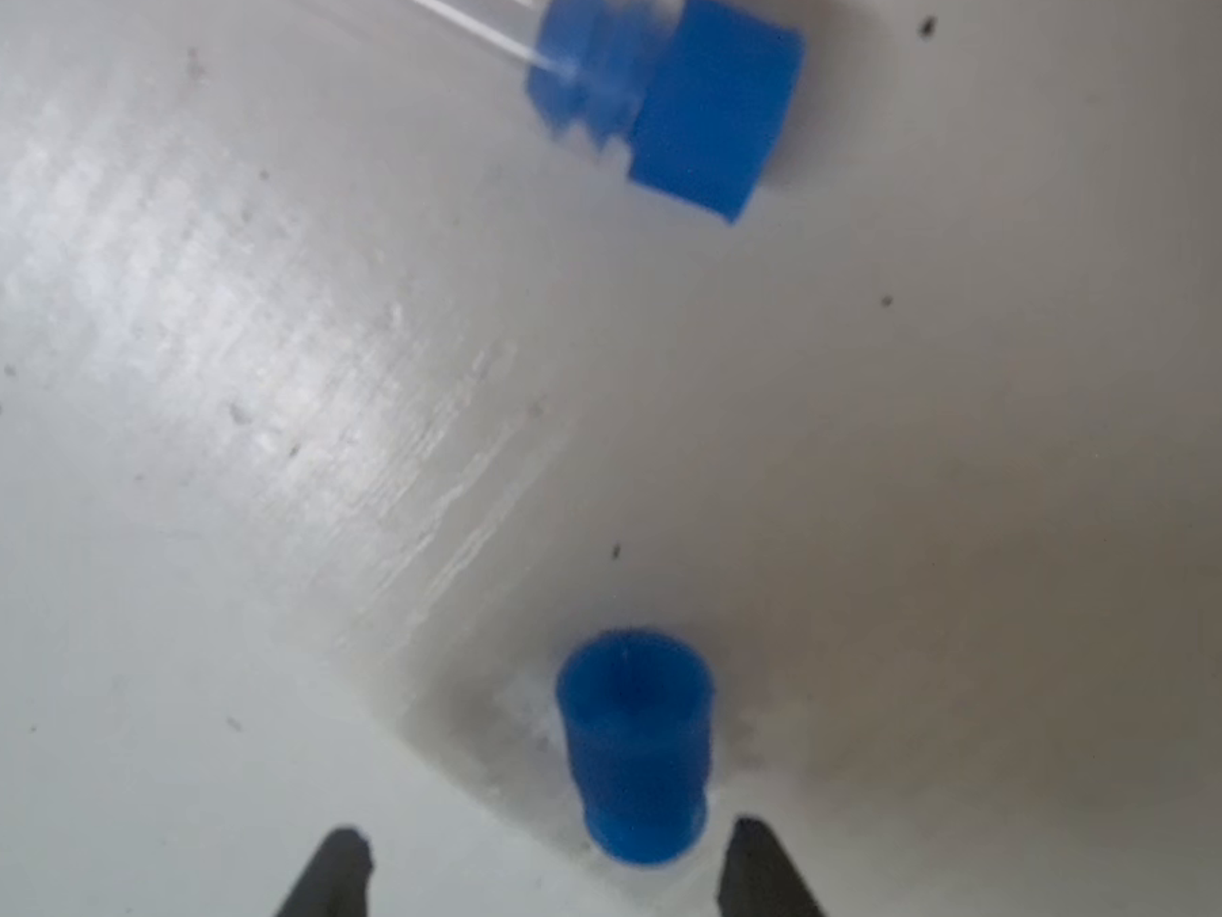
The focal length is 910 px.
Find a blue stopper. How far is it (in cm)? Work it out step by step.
Pixel: (634, 683)
Opposite edges: (568, 746), (710, 746)
Size in the image = 710 − 568 = 142 px
Physical size ≈ 1.5 cm
Depth = focal length × physical size / size in the image = 910 × 1.5 / 142 = 9.6 cm
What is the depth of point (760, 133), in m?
0.08
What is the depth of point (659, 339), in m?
0.09
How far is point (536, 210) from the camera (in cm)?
9.1
